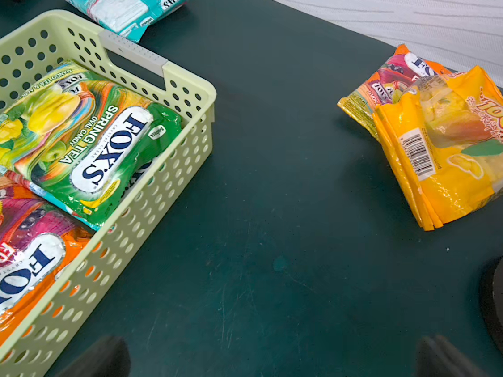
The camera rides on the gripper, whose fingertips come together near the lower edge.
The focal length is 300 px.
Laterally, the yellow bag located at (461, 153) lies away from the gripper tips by 20.3 centimeters to the right.
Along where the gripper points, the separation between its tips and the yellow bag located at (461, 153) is 23.7 centimeters.
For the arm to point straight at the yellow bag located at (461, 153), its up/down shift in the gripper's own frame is 2.7 centimeters down.
